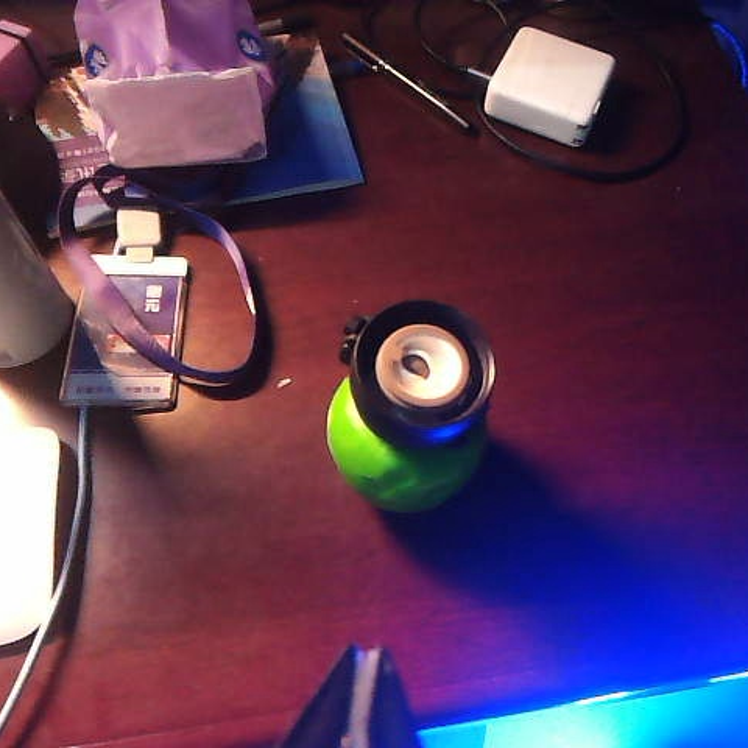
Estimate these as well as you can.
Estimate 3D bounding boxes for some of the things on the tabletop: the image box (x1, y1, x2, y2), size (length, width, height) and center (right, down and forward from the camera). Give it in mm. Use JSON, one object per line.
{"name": "green bottle", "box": [327, 301, 496, 513], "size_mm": [72, 66, 117], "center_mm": [17, 29, 344]}
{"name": "purple lanyard", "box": [58, 167, 257, 385], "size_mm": [180, 91, 19], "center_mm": [-129, -65, 456]}

